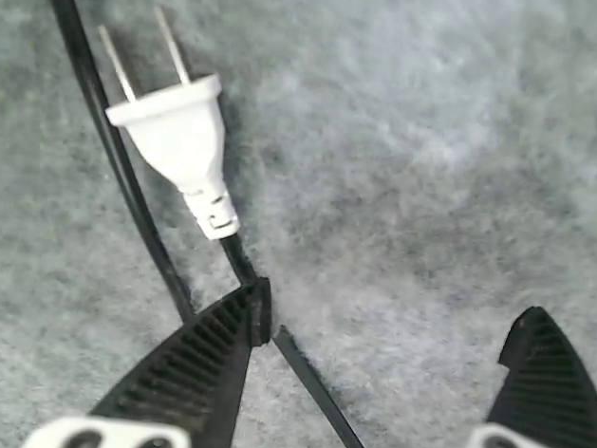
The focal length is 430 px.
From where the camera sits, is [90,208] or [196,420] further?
[90,208]

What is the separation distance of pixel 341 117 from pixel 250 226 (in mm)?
38

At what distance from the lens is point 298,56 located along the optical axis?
0.10 m

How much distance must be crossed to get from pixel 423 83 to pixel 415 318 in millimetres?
70

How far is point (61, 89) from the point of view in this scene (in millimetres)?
101

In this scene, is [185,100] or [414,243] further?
[414,243]

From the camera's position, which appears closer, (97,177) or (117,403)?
(117,403)

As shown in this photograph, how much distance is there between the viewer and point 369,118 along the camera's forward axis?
0.10 metres

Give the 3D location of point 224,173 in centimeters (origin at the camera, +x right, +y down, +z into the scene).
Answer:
(-1.9, -1.3, 11.0)

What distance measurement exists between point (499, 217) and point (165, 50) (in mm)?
91

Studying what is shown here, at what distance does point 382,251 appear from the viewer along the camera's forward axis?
11.8 cm

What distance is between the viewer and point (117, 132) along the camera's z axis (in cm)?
10.3

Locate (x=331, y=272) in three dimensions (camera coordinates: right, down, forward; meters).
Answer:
(0.010, 0.014, 0.123)

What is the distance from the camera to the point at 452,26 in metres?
0.09

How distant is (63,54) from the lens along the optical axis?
9.7cm

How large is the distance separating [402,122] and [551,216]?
4.8 cm

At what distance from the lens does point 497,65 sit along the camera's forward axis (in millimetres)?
93

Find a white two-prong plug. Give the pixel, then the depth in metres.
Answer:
[176,139], 0.095 metres
